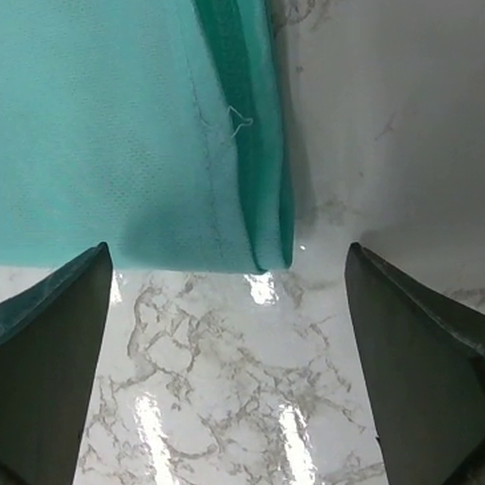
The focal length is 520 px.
what's the forward distance to the teal cloth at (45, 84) from the fingertips along the approach axis
Measure in mm. 56 millimetres
is the teal cloth left of the jaws Yes
